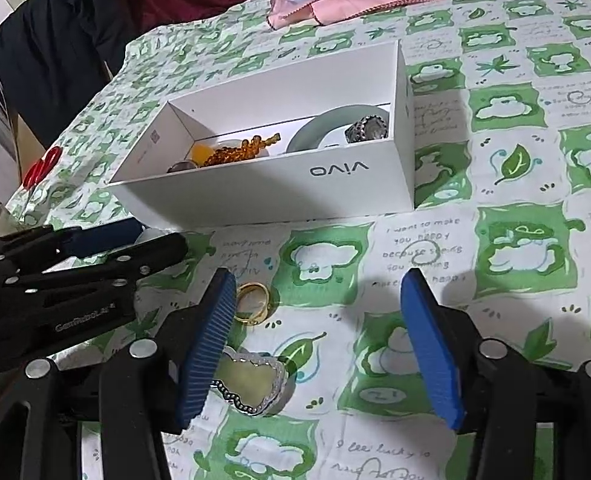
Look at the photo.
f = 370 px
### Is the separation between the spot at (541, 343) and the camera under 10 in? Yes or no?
yes

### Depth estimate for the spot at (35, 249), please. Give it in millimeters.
Looks like 191 mm.

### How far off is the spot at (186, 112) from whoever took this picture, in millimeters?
It's about 276 mm away.

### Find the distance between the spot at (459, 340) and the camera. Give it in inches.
3.3 in from the camera.

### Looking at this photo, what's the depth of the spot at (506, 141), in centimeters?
That's 16.6 cm.

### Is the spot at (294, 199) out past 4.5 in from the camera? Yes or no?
yes

